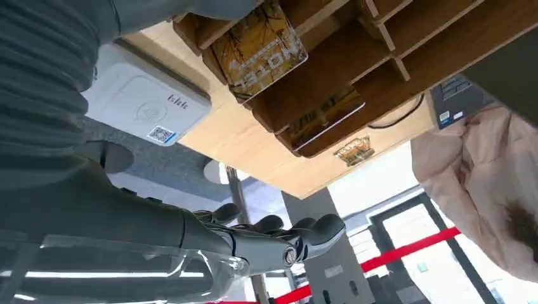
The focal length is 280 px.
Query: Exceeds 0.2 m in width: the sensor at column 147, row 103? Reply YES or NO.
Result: NO
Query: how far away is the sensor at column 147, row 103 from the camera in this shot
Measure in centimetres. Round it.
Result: 27
